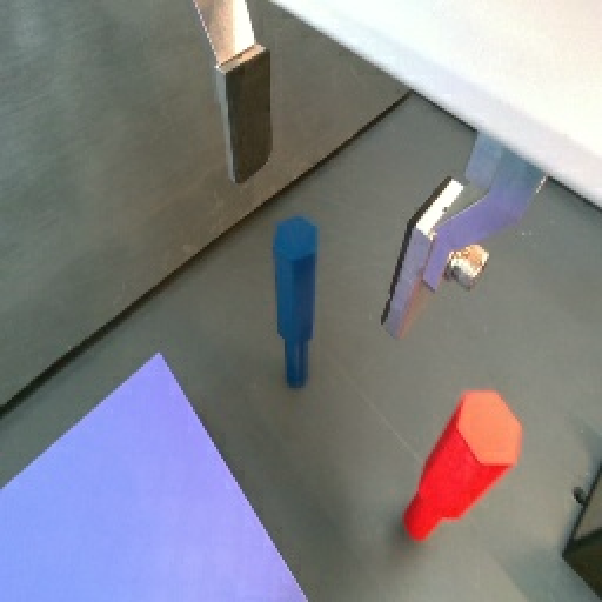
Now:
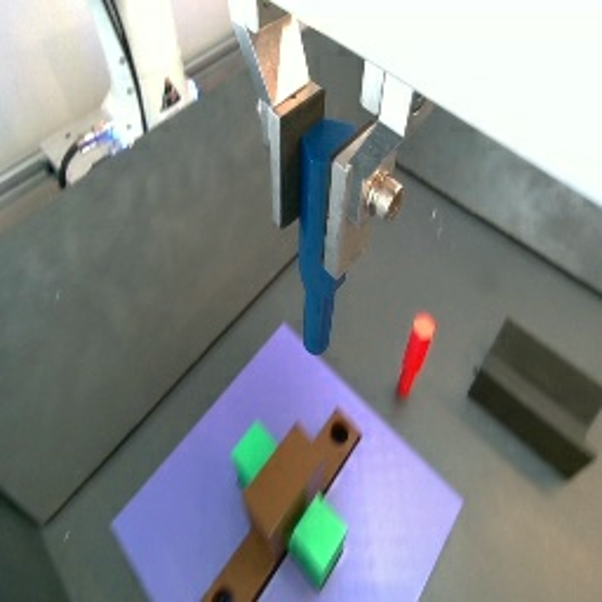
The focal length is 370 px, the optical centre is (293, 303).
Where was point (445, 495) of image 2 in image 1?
out of view
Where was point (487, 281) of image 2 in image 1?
[594, 302]
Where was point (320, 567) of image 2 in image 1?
out of view
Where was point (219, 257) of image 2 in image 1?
[75, 206]
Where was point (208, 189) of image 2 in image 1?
[54, 69]
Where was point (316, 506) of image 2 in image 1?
out of view
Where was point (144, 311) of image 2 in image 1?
out of view
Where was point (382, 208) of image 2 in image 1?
moved
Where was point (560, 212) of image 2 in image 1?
out of view
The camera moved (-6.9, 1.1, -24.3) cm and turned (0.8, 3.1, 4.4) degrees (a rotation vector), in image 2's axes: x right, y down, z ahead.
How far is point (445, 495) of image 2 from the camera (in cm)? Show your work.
Same point in image 1: out of view, so can't triangulate
Depth by eye ≈ 34.0 cm
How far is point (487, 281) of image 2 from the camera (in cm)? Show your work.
Same point in image 1: (594, 302)
Lens distortion: small
Without the rotation = (594, 302) rotated by (-0.8, -3.1, -4.4) degrees = (561, 286)
Shift in x = 561 - 487 = 74 px
Pixels from centre = 561 - 293 = 268 px
Depth = (focal length × move right - pixels from centre × move ahead) / shift = (370 × (-6.9) - 268 × (-24.3)) / 74 = (-2553 - (-6512.4)) / 74 = 3959.4 / 74 = 53.5 cm
